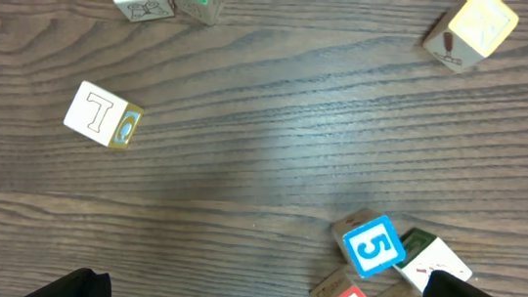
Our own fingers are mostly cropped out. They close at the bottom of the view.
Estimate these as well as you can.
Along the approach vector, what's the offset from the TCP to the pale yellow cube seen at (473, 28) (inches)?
roughly 5.2 inches

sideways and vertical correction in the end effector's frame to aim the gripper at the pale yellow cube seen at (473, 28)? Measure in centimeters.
right 12.8 centimeters and up 6.9 centimeters

